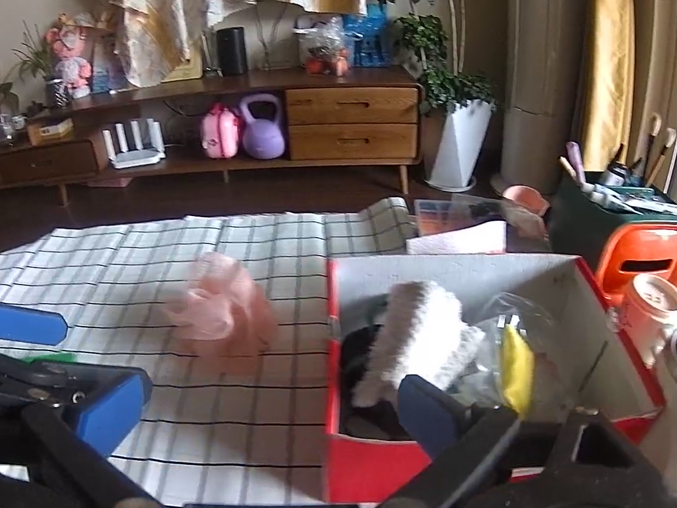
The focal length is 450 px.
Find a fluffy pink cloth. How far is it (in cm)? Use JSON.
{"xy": [222, 313], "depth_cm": 42.1}
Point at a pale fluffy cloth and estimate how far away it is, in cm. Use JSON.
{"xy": [426, 340], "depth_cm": 31.3}
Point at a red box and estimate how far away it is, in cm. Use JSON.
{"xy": [361, 469], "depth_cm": 28.9}
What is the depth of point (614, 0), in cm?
93.3
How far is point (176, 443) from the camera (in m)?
0.39
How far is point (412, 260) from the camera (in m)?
0.42
